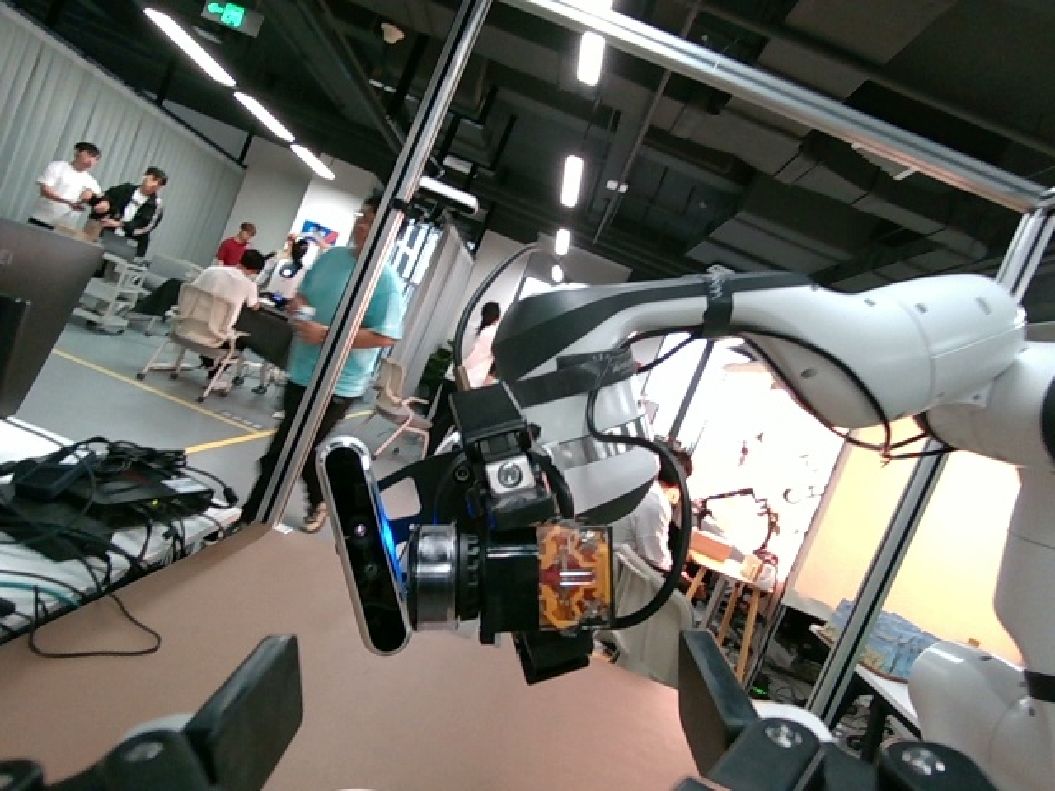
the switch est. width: 37 mm
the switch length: 53 mm
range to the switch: 330 mm
